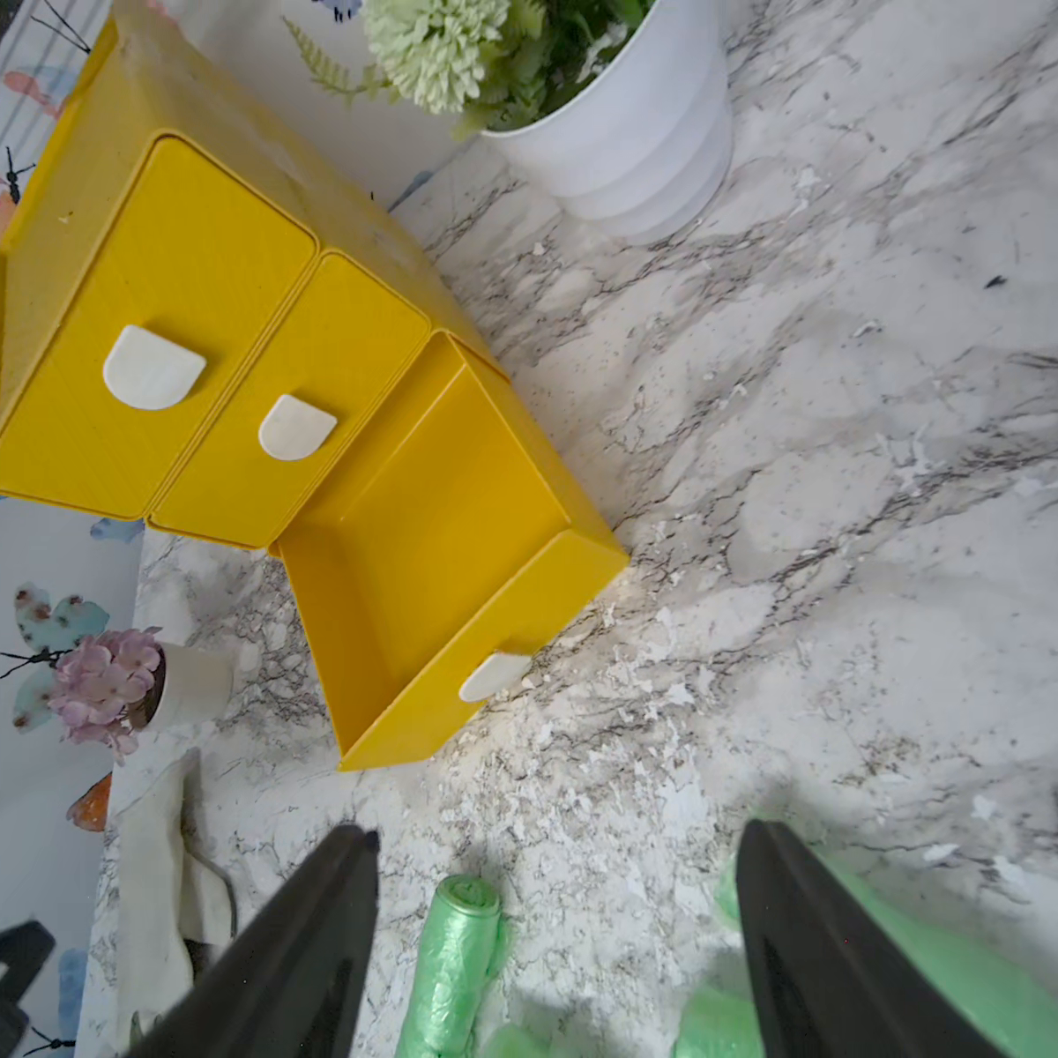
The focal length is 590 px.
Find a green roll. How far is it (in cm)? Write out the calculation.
Location: (463, 920)
Opposite edges: (417, 963), (490, 978)
Apparent span = sqrt((490 - 417)^2 + (978 - 963)^2) = 75 px
Physical span: about 3.8 cm
Depth = focal length * physical span / apparent span = 590 * 3.8 / 75 = 29.9 cm
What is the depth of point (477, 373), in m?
0.344
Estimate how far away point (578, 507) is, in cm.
31.2
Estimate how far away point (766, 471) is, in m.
0.292
